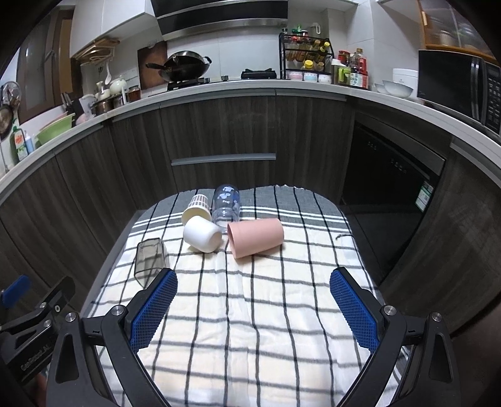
Toward the white cup at pixel column 200, row 234, the striped cloth at pixel column 256, row 329 must move in the image in this vertical direction: up.
the on-screen vertical direction for getting the striped cloth at pixel column 256, row 329 to the pink cup at pixel column 249, row 238 is up
